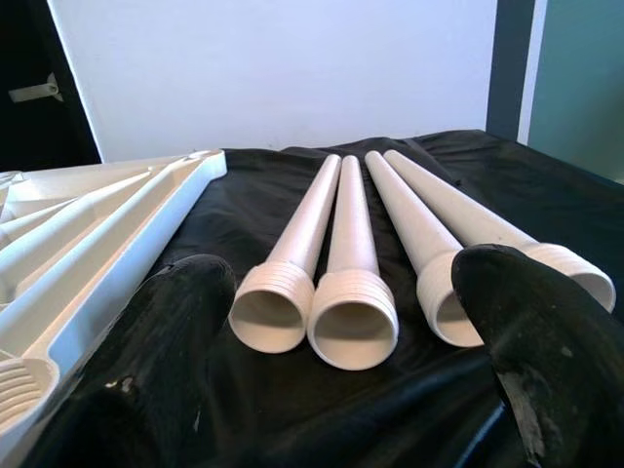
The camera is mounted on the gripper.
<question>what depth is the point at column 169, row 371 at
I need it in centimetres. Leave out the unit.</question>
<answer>6</answer>
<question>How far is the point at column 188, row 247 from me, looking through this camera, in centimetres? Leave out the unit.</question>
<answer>39</answer>
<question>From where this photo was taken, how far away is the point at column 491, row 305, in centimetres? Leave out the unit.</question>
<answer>8</answer>
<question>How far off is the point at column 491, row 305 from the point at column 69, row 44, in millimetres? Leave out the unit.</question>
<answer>913</answer>
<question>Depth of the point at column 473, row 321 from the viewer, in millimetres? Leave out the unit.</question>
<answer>94</answer>
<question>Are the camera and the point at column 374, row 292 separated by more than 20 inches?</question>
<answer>No</answer>
